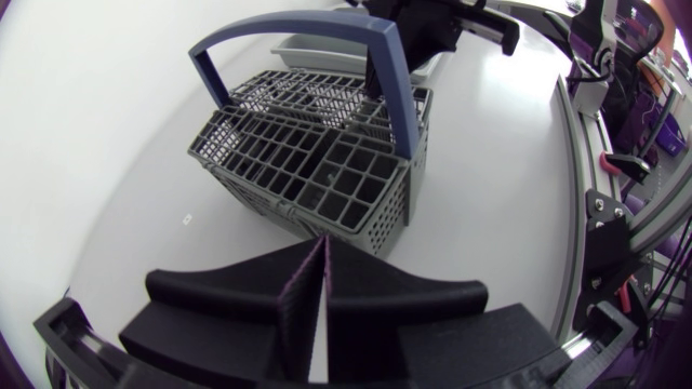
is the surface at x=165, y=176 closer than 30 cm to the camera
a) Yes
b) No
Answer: b)
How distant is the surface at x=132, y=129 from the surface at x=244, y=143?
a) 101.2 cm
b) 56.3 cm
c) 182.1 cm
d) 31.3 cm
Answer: b)
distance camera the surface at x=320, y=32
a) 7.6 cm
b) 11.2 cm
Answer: b)
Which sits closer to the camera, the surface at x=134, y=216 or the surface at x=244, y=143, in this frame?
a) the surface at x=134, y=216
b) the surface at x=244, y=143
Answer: b)
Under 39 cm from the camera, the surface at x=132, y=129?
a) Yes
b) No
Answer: b)
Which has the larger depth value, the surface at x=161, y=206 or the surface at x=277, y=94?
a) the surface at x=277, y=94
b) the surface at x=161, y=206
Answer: b)
